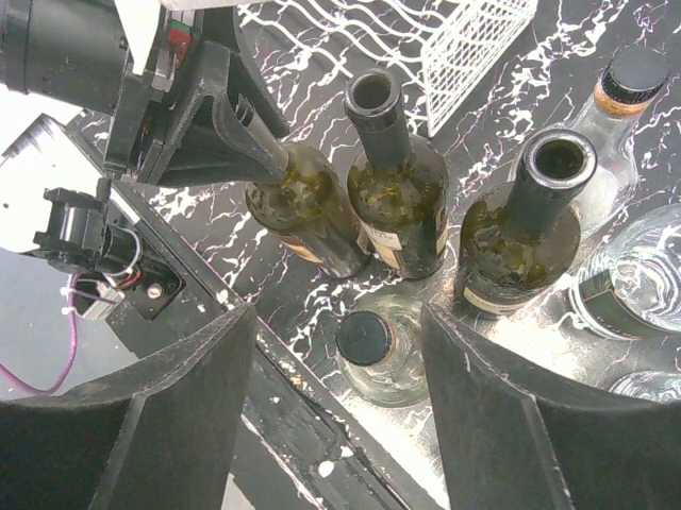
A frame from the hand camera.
**Question:** Turn the image a quarter turn anticlockwise: which of the wine bottle at x=379, y=358 or the dark bottle at x=305, y=209 is then nearer the right-hand edge?
**Answer:** the wine bottle

**Question:** If the dark bottle at x=305, y=209 were moved to the other side of the black cap at x=636, y=73, which way would it travel in the picture, left or right?
**Answer:** right

**Question:** If the wine bottle at x=379, y=358 and the black cap at x=636, y=73 traded places in a tray, with the black cap at x=636, y=73 moving to where the wine bottle at x=379, y=358 is, which way in the image would the black cap at x=636, y=73 move, right or left?
**Answer:** left

